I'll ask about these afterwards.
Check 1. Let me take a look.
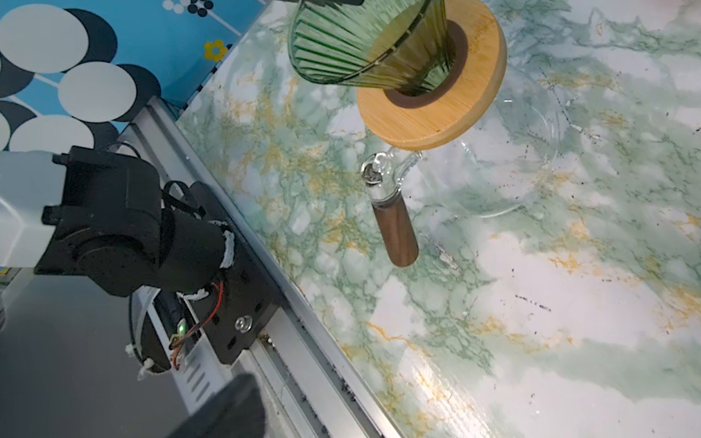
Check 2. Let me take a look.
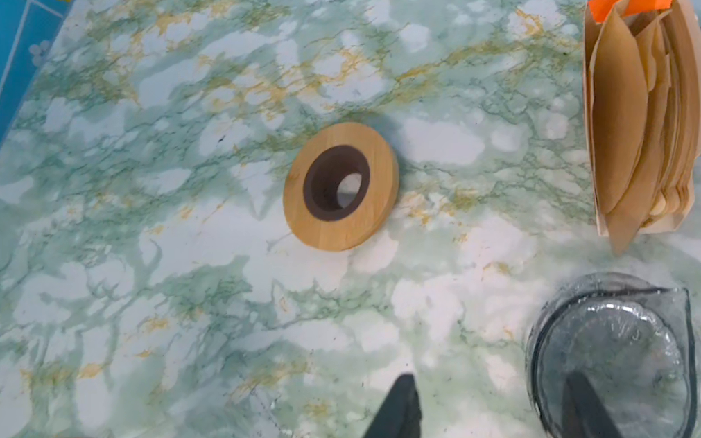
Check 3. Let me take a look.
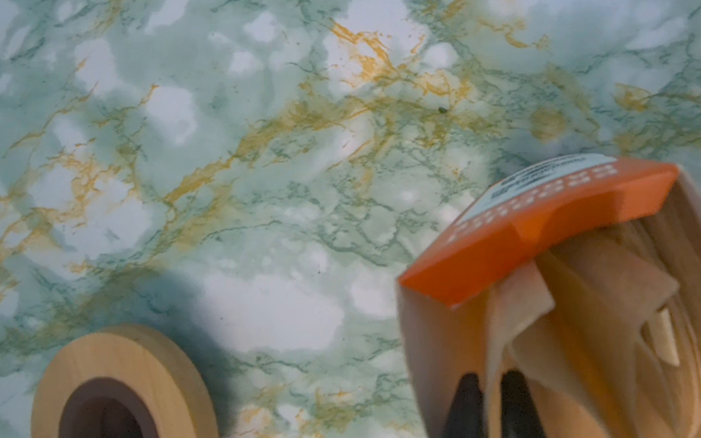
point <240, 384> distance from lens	273 mm.
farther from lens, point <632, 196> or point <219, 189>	Point <219, 189>.
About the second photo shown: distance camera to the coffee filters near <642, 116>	225 mm.
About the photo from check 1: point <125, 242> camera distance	416 mm.
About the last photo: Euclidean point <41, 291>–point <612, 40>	332 mm.
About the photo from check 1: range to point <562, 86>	335 mm.
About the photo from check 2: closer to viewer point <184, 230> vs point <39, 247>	Point <184, 230>.
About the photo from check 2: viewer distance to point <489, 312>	337 mm.
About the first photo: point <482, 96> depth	240 mm.
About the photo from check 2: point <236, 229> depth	475 mm.
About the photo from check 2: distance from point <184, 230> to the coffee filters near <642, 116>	421 mm.
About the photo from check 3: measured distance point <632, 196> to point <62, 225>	317 mm.
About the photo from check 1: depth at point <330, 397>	399 mm.
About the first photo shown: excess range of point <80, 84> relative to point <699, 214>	441 mm.
